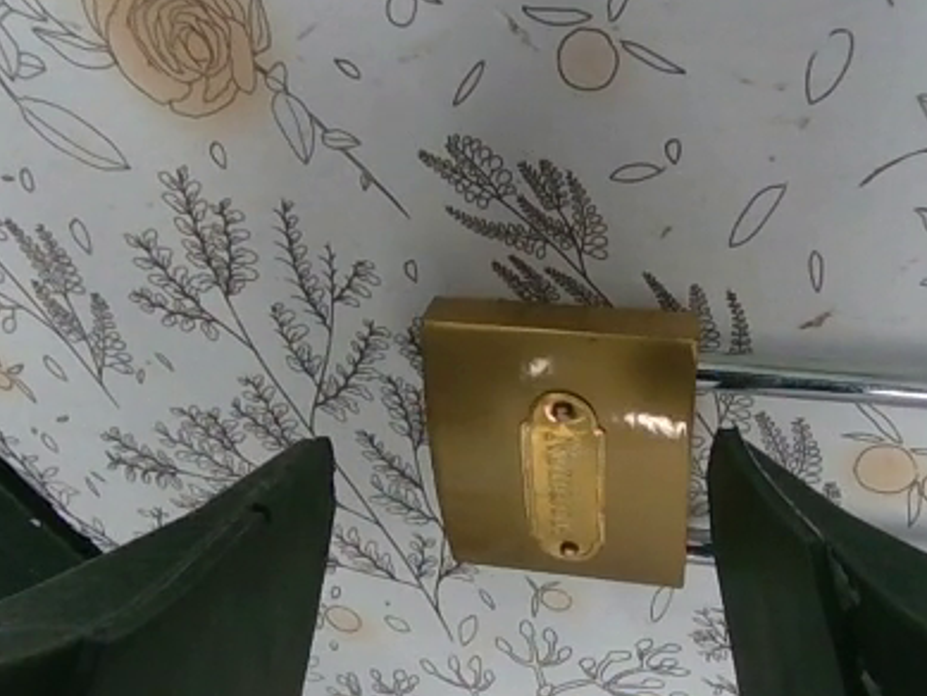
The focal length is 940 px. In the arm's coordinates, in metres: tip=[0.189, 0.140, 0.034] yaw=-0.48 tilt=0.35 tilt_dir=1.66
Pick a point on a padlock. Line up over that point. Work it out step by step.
Padlock: pixel (558, 408)
Going straight down, the gripper lands at: (530, 427)
Error right in the image ≈ 0.004 m
Error up in the image ≈ 0.005 m
Image right, in the arm's axes = (cos(yaw), sin(yaw)) = (cos(-0.48), sin(-0.48)) = (0.887, -0.462)
Image up, in the arm's axes = (-sin(yaw), cos(yaw)) = (0.462, 0.887)
Move = error right × image right + error up × image up = 0.004 × (0.887, -0.462) + 0.005 × (0.462, 0.887) = (0.006, 0.003) m
Target = tip + move = (0.189, 0.140) + (0.006, 0.003) = (0.195, 0.143) m
Length of the move = √(0.006² + 0.003²) = 0.007 m
Lined up before the move (within 0.02 m)? 0.007 < 0.02, so yes
